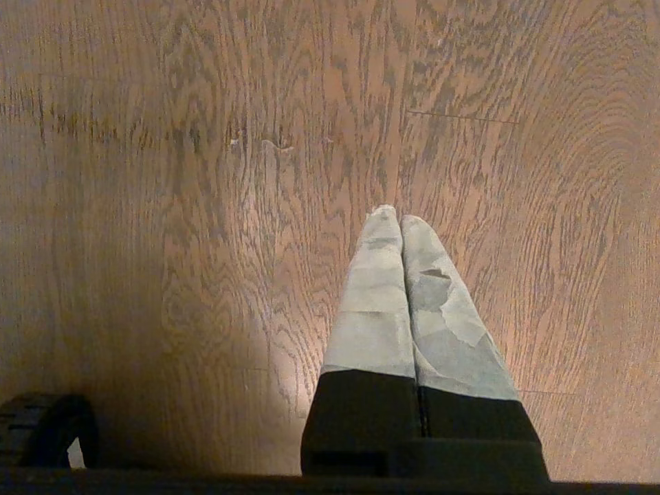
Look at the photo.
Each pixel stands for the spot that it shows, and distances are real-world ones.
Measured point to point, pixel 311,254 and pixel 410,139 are 17.1 centimetres apart.
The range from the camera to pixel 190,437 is 58.8 centimetres.
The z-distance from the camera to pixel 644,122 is 47.0 centimetres.
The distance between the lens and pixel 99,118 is 49.0 centimetres.
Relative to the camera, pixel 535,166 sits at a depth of 48.5 centimetres.
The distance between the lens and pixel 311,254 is 52.0 centimetres.
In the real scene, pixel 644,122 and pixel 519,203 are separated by 16.2 centimetres, point to point.
